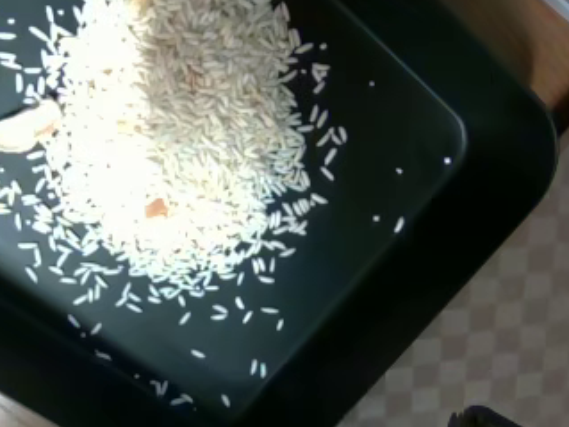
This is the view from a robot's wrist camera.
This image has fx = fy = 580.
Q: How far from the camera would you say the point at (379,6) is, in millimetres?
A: 207 millimetres
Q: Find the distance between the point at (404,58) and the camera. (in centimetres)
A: 22.4 centimetres
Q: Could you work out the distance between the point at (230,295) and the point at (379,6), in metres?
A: 0.120 metres
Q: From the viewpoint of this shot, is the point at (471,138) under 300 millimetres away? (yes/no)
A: Yes
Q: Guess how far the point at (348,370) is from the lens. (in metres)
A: 0.229 metres
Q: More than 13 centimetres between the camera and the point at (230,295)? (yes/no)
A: Yes
